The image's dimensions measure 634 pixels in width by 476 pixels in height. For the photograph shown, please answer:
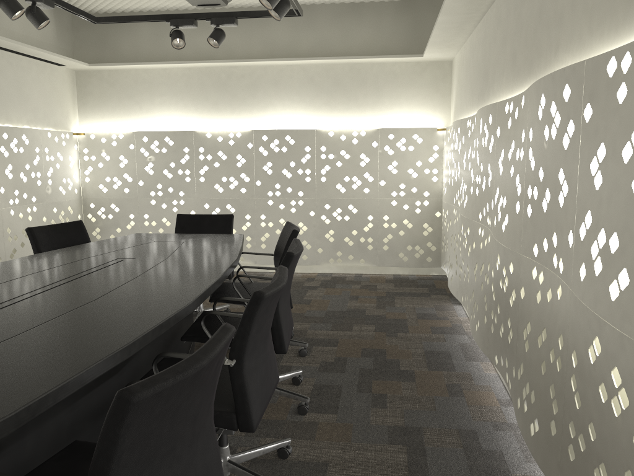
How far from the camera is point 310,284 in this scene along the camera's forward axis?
16.5 feet

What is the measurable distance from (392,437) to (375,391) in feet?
1.47

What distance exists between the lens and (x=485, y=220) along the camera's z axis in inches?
121

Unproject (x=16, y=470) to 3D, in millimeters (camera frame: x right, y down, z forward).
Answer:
(-810, 625, 1480)

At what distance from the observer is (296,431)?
232 cm

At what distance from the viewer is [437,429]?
2331 mm

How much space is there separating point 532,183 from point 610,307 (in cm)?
86

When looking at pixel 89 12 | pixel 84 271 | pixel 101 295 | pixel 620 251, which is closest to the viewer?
pixel 620 251

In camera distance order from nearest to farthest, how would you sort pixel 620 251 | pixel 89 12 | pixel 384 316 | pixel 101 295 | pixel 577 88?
1. pixel 620 251
2. pixel 577 88
3. pixel 101 295
4. pixel 384 316
5. pixel 89 12

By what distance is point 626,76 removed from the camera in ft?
4.25

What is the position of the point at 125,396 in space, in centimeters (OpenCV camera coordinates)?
(-32, 27, 93)

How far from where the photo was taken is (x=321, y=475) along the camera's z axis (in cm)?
200

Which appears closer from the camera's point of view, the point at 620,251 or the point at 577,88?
the point at 620,251

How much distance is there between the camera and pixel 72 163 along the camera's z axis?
5487 millimetres

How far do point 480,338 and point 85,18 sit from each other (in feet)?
10.6

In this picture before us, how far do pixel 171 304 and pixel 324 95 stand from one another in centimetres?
378

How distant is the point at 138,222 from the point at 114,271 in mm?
3247

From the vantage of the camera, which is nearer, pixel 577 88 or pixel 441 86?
pixel 577 88

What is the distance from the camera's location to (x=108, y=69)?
5.45 meters

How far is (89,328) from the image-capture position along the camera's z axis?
5.26ft

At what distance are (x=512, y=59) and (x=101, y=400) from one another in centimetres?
236

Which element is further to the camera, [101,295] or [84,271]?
[84,271]

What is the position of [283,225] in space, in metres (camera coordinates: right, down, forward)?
(-0.33, -0.12, 5.34)
